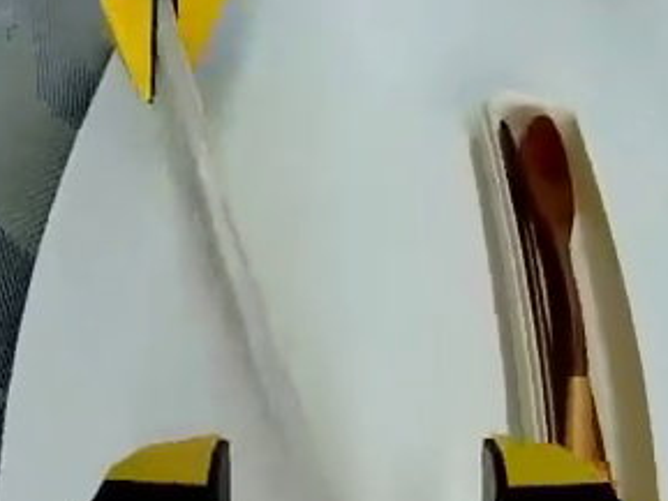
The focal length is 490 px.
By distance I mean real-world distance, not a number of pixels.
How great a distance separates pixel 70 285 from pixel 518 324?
7.68 inches

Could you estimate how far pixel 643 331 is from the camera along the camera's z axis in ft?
0.65

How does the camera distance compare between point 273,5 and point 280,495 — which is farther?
point 273,5

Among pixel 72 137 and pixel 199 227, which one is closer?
pixel 199 227

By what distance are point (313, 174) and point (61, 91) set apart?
6.37 inches

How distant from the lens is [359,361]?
18.9 cm

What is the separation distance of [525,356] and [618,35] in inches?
11.26

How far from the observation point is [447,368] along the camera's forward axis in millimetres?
189

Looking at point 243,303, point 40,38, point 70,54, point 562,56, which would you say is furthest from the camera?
point 562,56

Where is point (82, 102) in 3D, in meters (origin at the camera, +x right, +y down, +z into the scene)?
(-0.154, -0.088, 0.260)

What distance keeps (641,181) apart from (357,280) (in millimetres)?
178

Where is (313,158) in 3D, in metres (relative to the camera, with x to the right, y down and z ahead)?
(-0.010, -0.045, 0.235)

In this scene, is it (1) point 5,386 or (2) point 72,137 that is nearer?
(1) point 5,386

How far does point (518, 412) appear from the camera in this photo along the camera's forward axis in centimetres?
17.9

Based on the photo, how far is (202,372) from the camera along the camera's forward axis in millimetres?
184

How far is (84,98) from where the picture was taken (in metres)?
0.26

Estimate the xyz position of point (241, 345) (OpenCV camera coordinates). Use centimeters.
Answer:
(-3.7, 3.8, 19.0)

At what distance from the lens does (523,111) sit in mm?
232

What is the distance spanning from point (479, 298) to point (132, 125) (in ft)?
0.64

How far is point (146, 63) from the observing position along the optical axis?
0.552 feet

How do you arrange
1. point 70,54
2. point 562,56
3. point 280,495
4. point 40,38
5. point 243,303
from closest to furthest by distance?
point 280,495, point 243,303, point 40,38, point 70,54, point 562,56

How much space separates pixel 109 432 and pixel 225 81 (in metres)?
0.19

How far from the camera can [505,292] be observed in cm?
20.5
